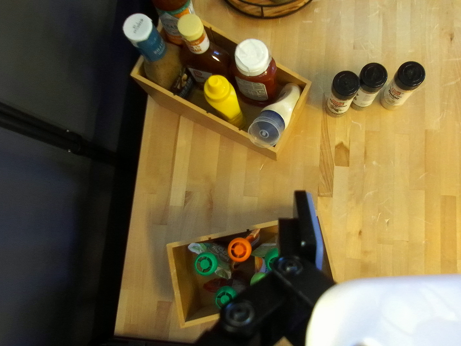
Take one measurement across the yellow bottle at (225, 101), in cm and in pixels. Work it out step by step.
Actual span ≈ 3.9 cm
Endpoints: (216, 109), (235, 94)
Span in the image = sqrt((235 - 216)^2 + (109 - 94)^2) = 24 px
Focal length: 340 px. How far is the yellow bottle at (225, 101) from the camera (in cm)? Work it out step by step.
Distance = focal length * actual span / span in the image = 340 * 3.9 / 24 = 55.2 cm
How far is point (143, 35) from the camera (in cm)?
46.6
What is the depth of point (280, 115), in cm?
56.2
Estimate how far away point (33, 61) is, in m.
0.602
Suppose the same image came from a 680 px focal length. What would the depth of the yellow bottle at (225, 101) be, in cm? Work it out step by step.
Distance = focal length * actual span / span in the image = 680 * 3.9 / 24 = 110.5 cm
